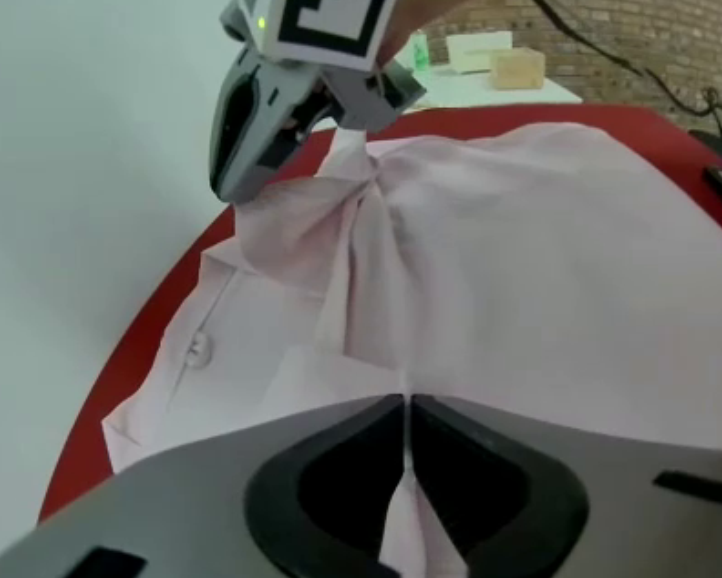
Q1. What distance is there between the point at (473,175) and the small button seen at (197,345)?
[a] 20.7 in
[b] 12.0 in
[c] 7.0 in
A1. [b] 12.0 in

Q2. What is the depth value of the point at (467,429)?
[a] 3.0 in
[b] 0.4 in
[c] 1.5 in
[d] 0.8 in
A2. [a] 3.0 in

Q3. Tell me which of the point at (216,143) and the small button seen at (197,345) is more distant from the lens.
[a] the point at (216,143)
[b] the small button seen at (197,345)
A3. [b] the small button seen at (197,345)

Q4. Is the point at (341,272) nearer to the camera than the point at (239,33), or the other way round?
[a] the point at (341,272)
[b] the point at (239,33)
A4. [b] the point at (239,33)

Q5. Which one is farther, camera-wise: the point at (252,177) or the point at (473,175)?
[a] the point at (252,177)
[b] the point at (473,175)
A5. [b] the point at (473,175)

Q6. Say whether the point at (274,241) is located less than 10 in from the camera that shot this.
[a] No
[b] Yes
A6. [b] Yes

